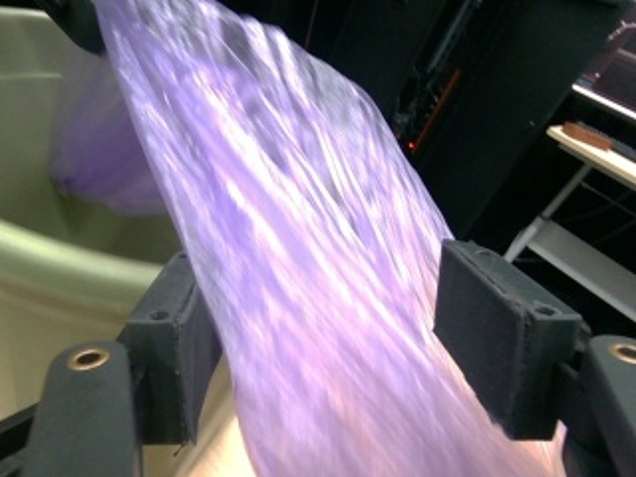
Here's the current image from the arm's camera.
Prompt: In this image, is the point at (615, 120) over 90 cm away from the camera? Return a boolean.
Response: true

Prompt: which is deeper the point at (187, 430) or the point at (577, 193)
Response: The point at (577, 193) is further.

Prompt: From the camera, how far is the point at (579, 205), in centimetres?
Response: It's roughly 180 cm from the lens.

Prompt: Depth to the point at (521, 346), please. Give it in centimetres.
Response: Estimated at 7 cm.

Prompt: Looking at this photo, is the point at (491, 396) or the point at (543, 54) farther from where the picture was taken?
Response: The point at (543, 54) is further away.

